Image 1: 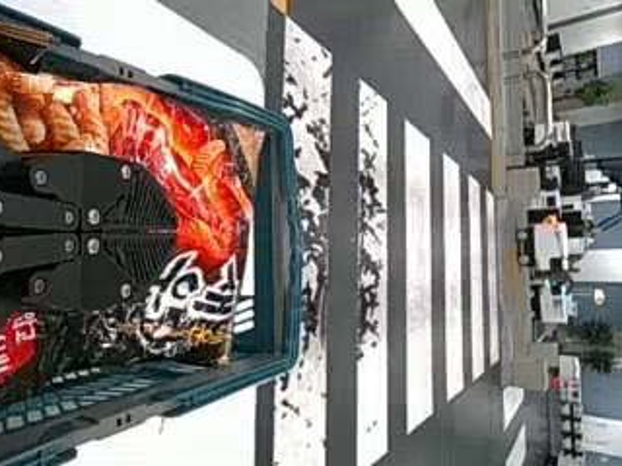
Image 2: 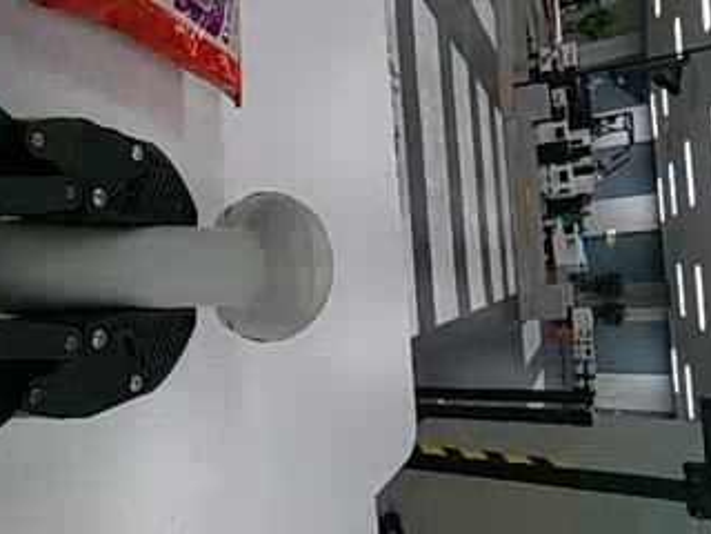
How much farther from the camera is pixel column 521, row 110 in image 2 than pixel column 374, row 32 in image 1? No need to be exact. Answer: 3.6 m.
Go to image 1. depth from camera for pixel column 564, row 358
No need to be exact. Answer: 10.5 m.
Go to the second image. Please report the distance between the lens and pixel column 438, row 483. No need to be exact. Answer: 2.2 m.
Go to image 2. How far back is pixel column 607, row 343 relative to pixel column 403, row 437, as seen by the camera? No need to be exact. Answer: 12.4 m.
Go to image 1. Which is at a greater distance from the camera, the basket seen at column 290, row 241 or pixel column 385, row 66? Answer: Pixel column 385, row 66.
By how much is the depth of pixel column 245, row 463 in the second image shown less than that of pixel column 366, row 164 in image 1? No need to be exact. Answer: 2.2 m.
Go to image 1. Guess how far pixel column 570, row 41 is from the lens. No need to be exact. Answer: 13.0 m.
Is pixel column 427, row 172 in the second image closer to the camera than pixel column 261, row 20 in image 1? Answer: No.
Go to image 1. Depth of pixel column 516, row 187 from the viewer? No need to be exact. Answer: 6.0 m.
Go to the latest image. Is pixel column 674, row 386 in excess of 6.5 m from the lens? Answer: Yes.
